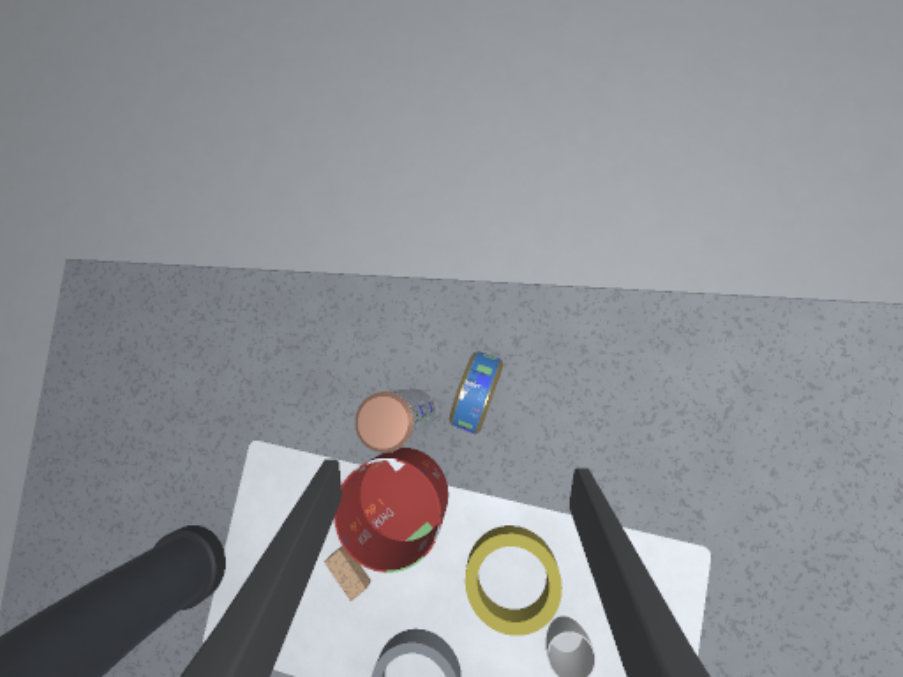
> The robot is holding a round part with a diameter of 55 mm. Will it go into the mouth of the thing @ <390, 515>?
yes
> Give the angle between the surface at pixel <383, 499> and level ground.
0°
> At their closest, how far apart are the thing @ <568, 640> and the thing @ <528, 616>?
7 mm
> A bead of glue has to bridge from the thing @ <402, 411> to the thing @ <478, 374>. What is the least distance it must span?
22 mm
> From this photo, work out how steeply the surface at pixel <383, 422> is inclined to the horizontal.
0°
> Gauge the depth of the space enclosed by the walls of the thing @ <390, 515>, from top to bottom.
68 mm
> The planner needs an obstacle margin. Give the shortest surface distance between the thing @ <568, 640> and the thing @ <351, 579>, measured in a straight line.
199 mm
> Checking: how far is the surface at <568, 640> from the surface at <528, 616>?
55 mm
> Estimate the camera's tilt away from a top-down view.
9°
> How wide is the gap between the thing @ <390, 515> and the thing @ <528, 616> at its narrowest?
45 mm
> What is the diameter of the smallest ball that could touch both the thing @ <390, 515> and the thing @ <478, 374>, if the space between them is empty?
51 mm
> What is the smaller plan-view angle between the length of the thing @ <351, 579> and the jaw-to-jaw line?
49°
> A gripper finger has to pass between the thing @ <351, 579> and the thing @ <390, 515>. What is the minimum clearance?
37 mm
